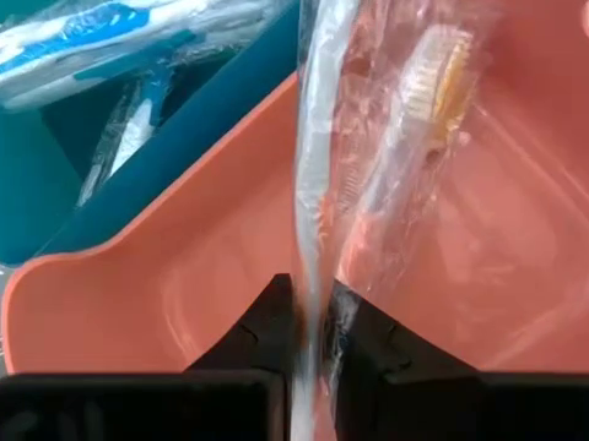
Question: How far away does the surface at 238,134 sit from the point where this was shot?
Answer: The range from the camera to the surface at 238,134 is 137mm.

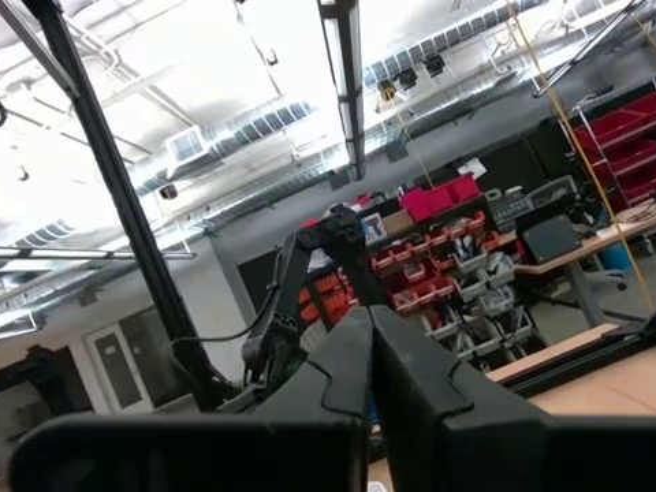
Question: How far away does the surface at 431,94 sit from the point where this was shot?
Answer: The range from the camera to the surface at 431,94 is 4671mm.

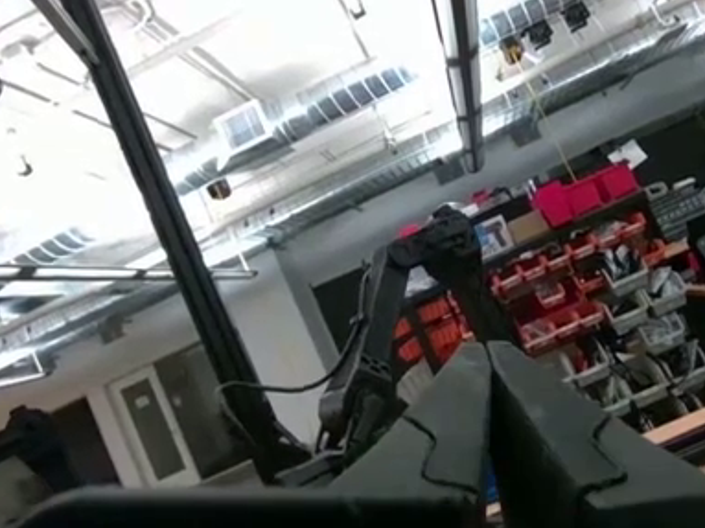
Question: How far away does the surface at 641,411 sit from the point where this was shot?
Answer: The range from the camera to the surface at 641,411 is 2164mm.

